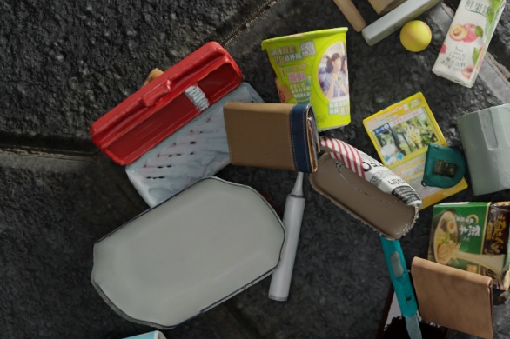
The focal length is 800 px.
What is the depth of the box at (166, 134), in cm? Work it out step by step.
Edge pixels: (116, 163), (237, 65)
Physical size across the line of sight ≈ 20.0 cm
Size in the image = sqrt((237 - 116)^2 + (163 - 65)^2) = 156 px
Depth = focal length * physical size / size in the image = 800 * 20.0 / 156 = 102.6 cm
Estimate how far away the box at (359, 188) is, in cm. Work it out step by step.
Edge pixels: (318, 156), (415, 222)
Physical size across the line of sight ≈ 14.9 cm
Size in the image = sqrt((415 - 318)^2 + (222 - 156)^2) = 117 px
Depth = focal length * physical size / size in the image = 800 * 14.9 / 117 = 101.9 cm
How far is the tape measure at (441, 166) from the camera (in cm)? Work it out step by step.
Edge pixels: (443, 145), (443, 188)
Physical size across the line of sight ≈ 5.5 cm
Size in the image = 188 - 145 = 43 px
Depth = focal length * physical size / size in the image = 800 * 5.5 / 43 = 102.3 cm
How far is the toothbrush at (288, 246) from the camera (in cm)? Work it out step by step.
Edge pixels: (300, 172), (277, 301)
Physical size across the line of sight ≈ 17.4 cm
Size in the image = sqrt((300 - 277)^2 + (301 - 172)^2) = 131 px
Depth = focal length * physical size / size in the image = 800 * 17.4 / 131 = 106.3 cm
